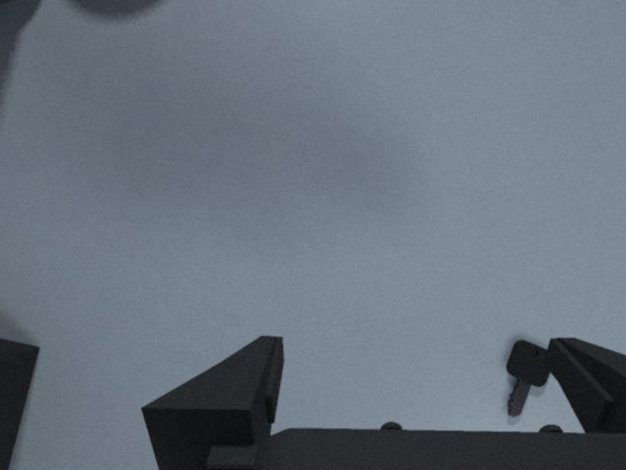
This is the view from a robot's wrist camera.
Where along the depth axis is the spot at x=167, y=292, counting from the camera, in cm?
19.9 centimeters
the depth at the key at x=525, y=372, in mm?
183 millimeters
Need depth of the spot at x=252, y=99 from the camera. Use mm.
209 millimeters
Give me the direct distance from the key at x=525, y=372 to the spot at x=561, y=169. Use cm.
11.5 centimeters
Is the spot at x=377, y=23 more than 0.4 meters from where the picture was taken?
No
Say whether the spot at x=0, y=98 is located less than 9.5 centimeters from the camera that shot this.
No
